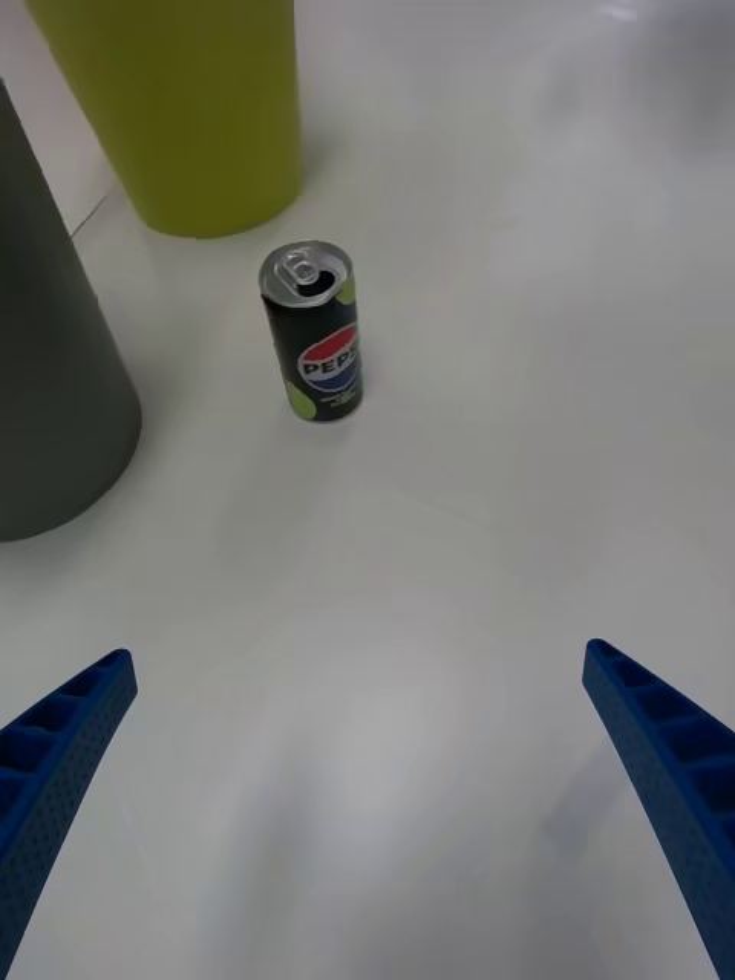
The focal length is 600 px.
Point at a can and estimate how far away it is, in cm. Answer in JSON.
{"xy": [310, 300], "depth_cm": 32.0}
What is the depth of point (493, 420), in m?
0.401
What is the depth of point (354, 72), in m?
0.633
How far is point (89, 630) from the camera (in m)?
0.346
